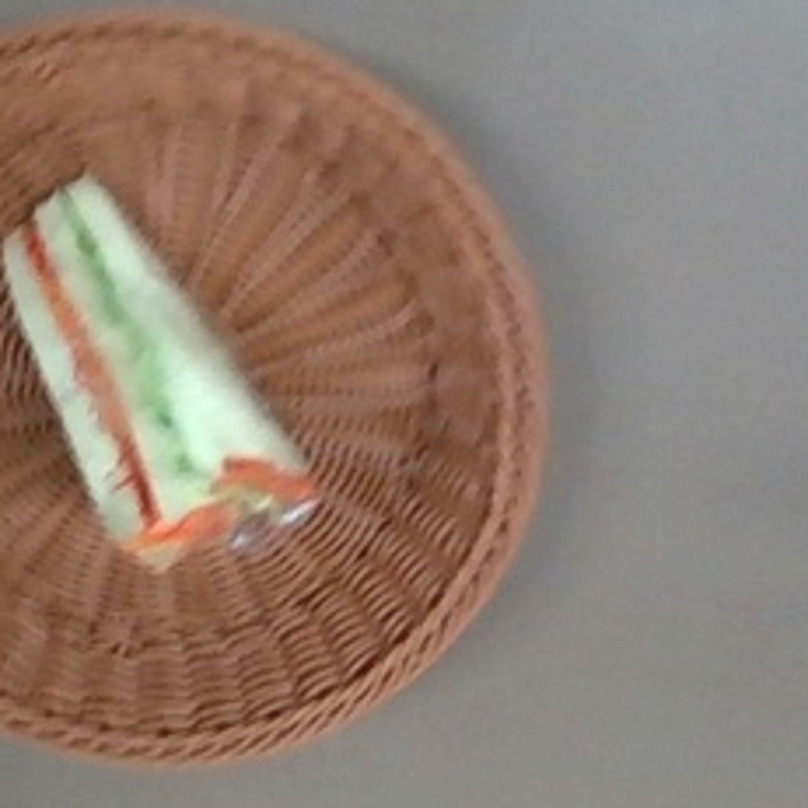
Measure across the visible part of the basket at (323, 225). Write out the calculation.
Actual size ≈ 28.9 cm
Opposite edges: (150, 12), (150, 760)
Size in pixels = 760 - 12 = 748 px
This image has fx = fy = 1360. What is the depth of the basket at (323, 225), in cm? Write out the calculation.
Distance from the camera = focal length × actual size / size in pixels = 1360 × 28.9 / 748 = 52.5 cm
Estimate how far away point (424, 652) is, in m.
0.526
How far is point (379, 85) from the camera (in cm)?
47.3
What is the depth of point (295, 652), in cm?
55.1
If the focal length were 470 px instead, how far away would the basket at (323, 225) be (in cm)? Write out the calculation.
Distance from the camera = focal length × actual size / size in pixels = 470 × 28.9 / 748 = 18.2 cm
